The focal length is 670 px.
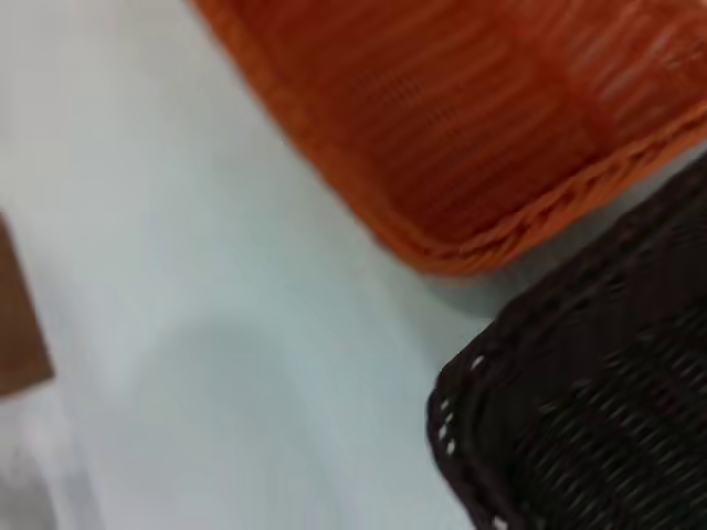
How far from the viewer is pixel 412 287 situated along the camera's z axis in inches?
13.45

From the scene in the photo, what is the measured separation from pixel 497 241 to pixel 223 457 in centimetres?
17.4

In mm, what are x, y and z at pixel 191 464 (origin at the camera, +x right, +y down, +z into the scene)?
(-83, 98, 332)

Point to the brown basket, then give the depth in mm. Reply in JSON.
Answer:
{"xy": [597, 399], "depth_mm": 323}

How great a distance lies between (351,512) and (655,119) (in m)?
0.249

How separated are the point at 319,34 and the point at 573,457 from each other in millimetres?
254

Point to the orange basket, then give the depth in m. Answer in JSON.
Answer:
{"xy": [464, 123], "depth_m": 0.354}

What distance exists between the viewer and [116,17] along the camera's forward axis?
38.9 centimetres

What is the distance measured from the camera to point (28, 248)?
0.360 meters

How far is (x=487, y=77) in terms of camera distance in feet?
1.178

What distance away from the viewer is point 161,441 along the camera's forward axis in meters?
0.334

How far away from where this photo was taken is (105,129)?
1.222 ft

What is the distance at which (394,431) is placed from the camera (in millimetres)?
333

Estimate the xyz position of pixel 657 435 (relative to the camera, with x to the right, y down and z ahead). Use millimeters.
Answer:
(139, 79, 317)

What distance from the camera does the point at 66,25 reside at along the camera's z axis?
1.282 ft

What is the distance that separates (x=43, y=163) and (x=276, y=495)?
21.9cm
